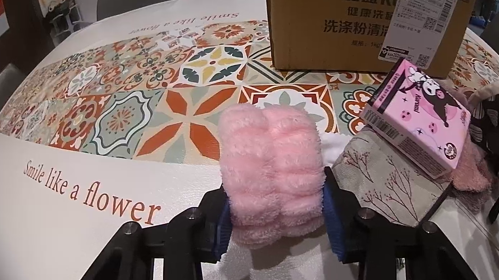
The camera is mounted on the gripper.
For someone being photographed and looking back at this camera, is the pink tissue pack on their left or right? left
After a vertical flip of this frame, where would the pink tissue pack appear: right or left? right
